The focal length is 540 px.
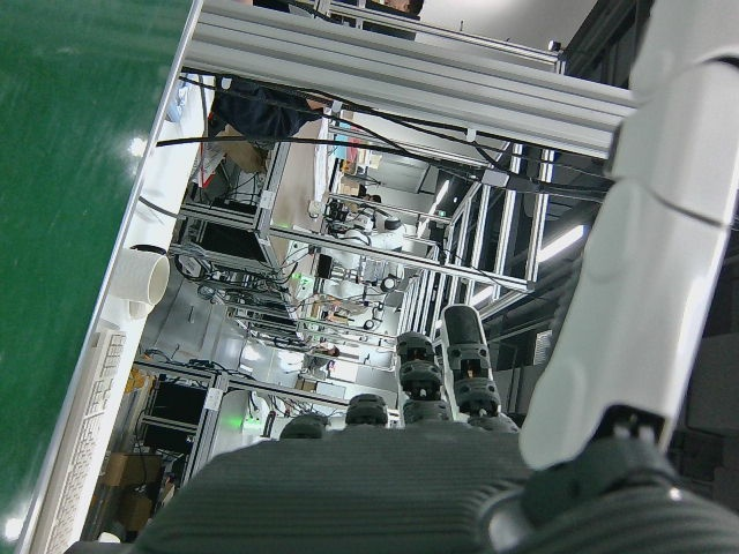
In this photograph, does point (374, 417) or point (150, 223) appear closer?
point (374, 417)

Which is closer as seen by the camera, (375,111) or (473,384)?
(473,384)

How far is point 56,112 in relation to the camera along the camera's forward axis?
21.9 cm

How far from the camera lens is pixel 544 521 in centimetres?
7.5

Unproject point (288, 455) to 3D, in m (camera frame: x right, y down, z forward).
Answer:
(-0.015, 0.031, 0.094)

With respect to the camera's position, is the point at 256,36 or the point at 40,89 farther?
the point at 256,36

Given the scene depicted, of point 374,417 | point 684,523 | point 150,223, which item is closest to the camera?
point 684,523

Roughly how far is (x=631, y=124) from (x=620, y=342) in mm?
32

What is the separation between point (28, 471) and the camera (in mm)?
262

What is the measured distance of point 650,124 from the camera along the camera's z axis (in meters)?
0.076

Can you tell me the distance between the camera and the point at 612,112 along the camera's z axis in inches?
20.32

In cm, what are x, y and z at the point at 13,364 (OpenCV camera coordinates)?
(-15.4, 3.6, 22.9)

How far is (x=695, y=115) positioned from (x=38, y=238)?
0.242 m

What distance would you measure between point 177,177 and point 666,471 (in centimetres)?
125.5

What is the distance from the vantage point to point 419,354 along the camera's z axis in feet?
0.771

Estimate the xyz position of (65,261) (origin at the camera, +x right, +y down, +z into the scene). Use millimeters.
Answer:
(-145, -9, 254)

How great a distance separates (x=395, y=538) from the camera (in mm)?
78

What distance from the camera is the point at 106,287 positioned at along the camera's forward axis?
0.315 metres

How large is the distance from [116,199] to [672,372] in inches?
11.61

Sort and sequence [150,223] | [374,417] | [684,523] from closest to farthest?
[684,523] → [374,417] → [150,223]

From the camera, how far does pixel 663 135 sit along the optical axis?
0.241 ft

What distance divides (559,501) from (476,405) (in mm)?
128

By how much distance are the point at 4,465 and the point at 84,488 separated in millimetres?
886
